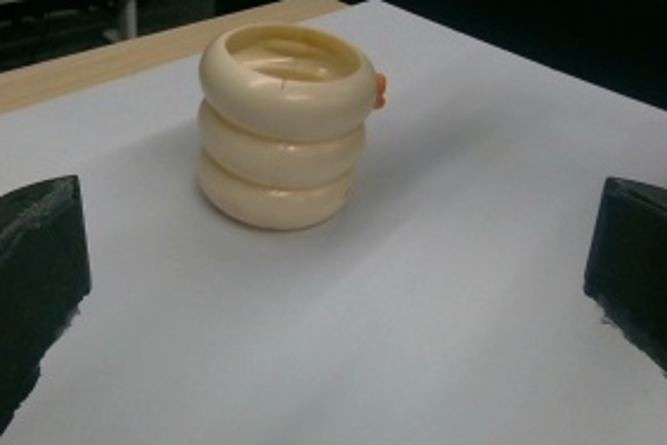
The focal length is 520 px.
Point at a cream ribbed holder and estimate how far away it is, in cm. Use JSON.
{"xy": [292, 84], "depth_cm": 26.2}
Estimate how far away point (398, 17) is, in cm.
68.6
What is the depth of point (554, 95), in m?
0.554
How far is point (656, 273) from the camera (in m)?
0.076
